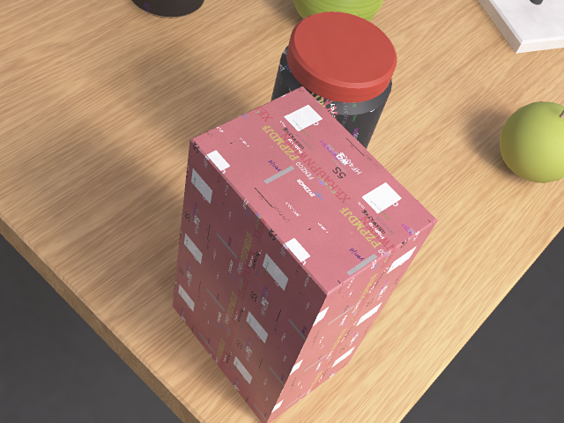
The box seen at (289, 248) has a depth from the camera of 28.7 cm.
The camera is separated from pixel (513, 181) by 55.3 cm.
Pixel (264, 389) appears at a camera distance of 37.9 cm.
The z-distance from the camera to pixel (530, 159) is 52.0 cm.
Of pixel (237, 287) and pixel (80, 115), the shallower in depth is pixel (237, 287).
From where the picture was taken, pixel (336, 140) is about 32.5 cm away.
